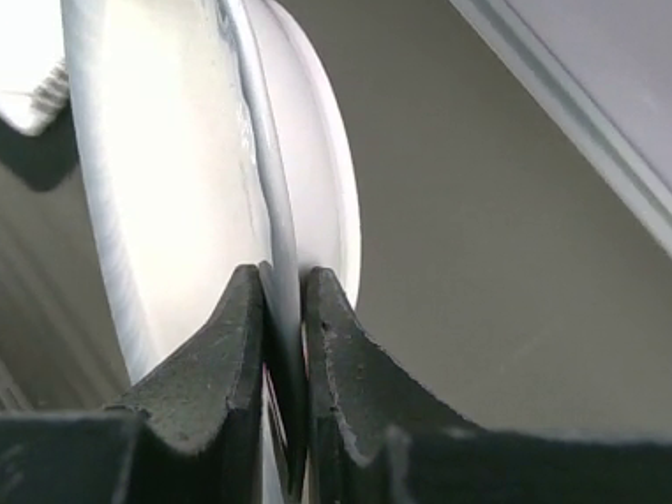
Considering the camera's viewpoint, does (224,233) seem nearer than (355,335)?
No

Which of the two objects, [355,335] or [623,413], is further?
[623,413]

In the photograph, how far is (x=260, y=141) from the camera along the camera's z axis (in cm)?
11.9

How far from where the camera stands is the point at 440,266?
0.41 metres

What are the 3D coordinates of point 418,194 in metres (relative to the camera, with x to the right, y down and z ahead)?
(0.050, -0.035, 0.418)

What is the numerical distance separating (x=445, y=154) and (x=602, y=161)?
0.10m

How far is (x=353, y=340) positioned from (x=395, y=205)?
0.32 meters

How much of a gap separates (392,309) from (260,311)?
0.30 meters

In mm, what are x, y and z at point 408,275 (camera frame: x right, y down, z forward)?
(42, 13, 414)

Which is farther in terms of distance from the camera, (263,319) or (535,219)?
(535,219)

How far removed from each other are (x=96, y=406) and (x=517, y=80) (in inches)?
12.64

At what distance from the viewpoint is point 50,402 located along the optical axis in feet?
1.35

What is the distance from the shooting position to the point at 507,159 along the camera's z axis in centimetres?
41.9

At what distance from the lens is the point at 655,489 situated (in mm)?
34

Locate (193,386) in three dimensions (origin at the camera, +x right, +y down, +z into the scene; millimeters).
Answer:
(-18, 16, 86)

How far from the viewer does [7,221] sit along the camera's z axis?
1.380 ft

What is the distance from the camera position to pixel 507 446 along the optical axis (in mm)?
35

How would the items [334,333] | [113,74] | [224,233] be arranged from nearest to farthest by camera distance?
[334,333] → [224,233] → [113,74]

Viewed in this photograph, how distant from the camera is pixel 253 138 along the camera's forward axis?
123mm

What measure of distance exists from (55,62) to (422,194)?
0.24m

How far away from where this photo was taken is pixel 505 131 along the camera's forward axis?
42.0 centimetres

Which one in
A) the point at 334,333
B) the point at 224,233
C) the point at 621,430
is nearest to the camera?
the point at 334,333

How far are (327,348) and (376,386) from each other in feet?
0.05
